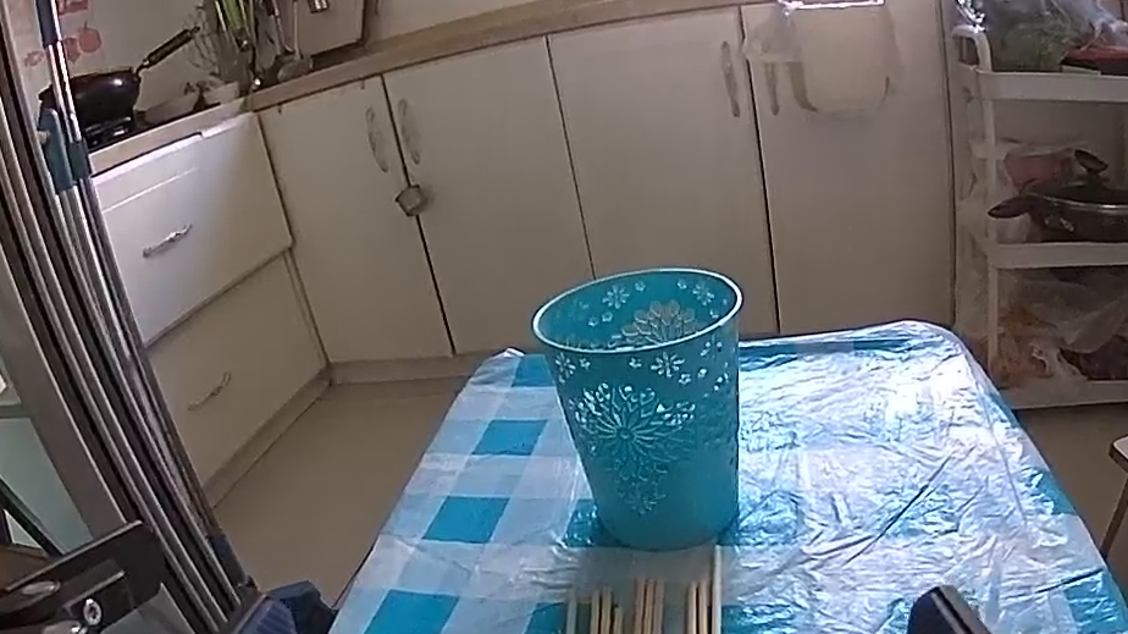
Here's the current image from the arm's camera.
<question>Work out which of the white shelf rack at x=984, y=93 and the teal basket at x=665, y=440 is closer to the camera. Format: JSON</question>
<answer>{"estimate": "teal basket"}</answer>
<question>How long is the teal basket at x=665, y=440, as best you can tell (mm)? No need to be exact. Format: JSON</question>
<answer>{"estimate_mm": 193}</answer>
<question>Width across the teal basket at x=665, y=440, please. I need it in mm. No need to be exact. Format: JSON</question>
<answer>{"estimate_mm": 108}</answer>
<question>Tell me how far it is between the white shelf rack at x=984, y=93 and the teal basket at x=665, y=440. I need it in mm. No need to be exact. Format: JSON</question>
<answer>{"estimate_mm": 894}</answer>
